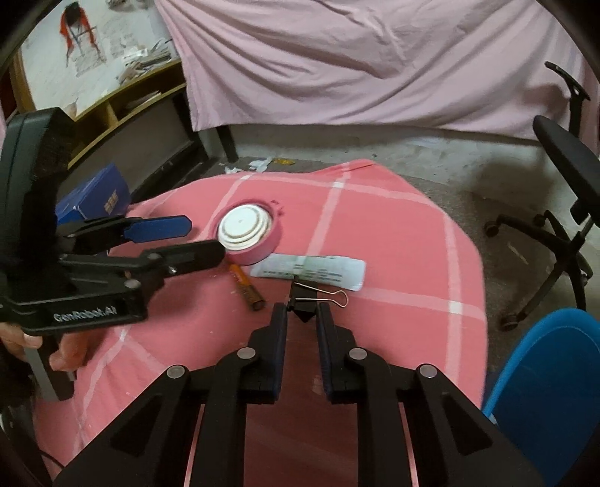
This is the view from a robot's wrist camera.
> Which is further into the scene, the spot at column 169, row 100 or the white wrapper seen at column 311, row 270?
spot at column 169, row 100
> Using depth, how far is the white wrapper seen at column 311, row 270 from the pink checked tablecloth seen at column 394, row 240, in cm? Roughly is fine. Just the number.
7
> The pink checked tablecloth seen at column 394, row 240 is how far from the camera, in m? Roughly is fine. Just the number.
0.16
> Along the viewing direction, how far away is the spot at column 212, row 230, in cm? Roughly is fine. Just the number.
20
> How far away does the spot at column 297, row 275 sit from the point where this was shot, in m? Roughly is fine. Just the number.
0.16
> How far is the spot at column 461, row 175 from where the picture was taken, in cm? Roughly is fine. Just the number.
78
